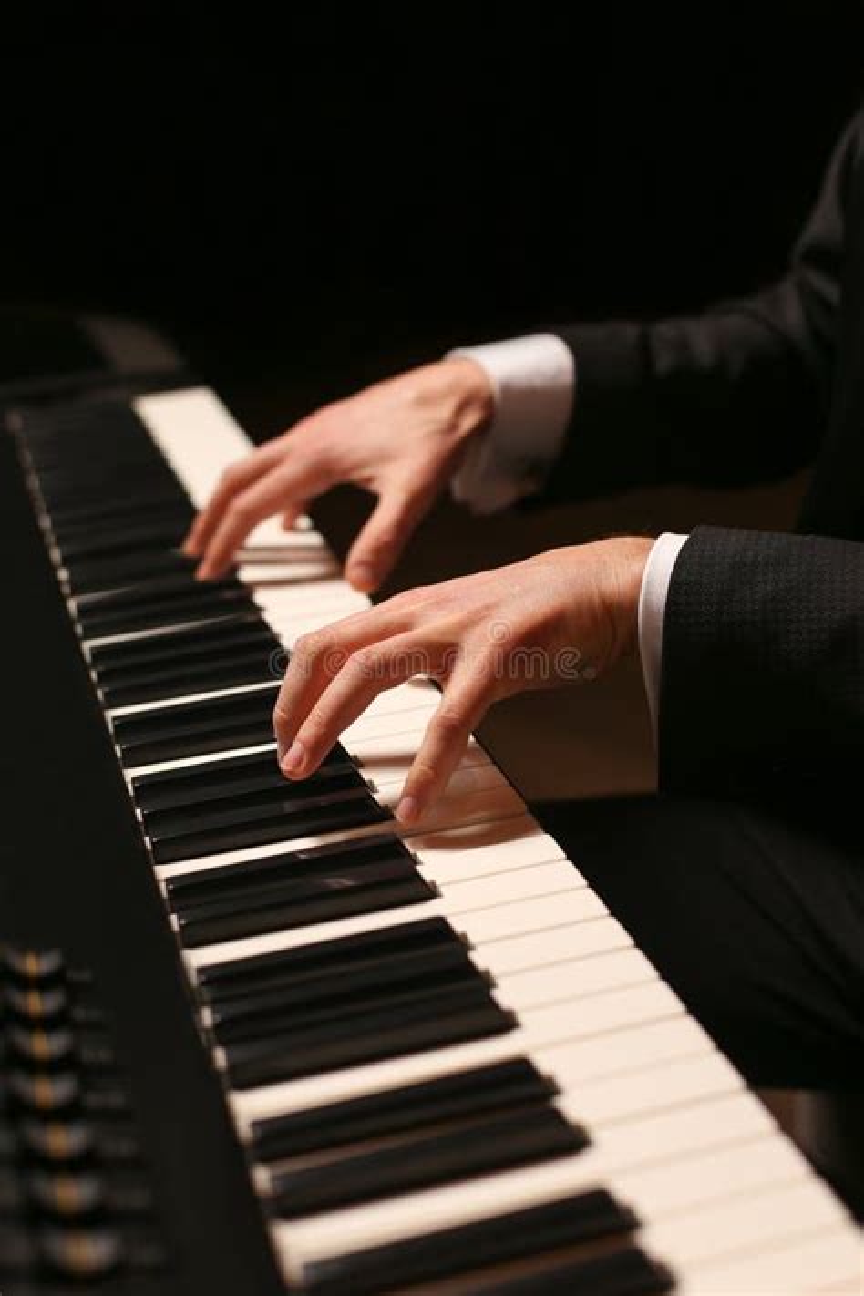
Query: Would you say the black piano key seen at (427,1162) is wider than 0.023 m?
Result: No.
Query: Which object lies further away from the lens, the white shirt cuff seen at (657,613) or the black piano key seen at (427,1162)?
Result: white shirt cuff
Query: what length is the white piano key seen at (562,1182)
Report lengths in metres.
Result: 0.139
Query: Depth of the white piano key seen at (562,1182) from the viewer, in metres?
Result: 0.625
